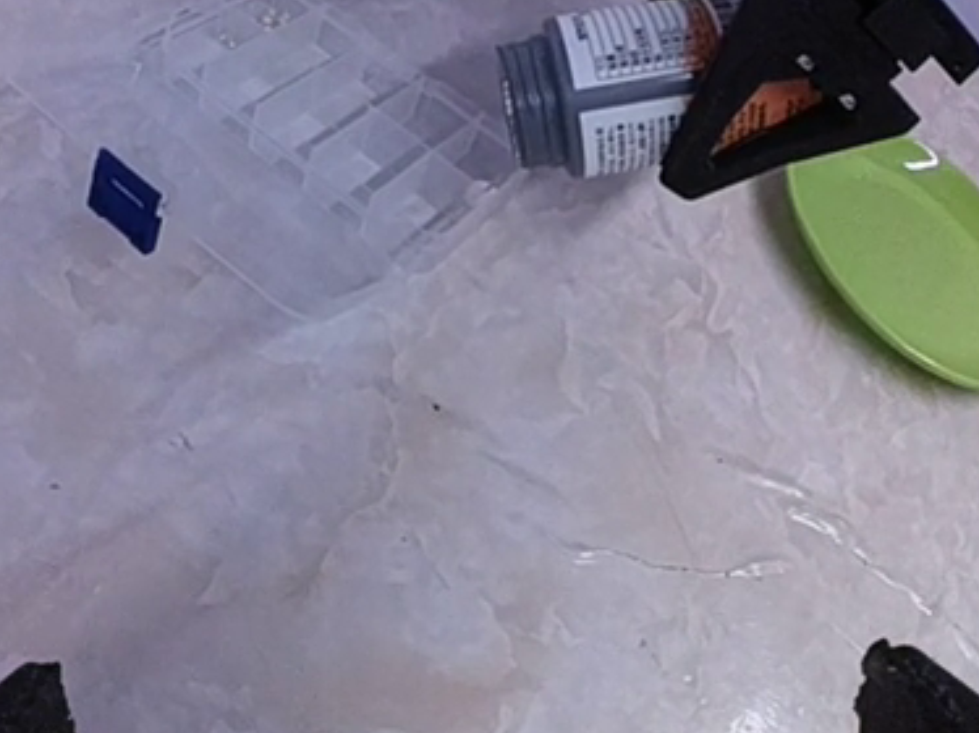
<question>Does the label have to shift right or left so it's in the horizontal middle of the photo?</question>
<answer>Left</answer>
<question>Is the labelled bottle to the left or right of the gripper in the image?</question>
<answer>Right</answer>
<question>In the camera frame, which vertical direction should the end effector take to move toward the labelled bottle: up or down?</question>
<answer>Up</answer>
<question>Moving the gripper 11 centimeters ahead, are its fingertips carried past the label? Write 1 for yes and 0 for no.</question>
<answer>0</answer>
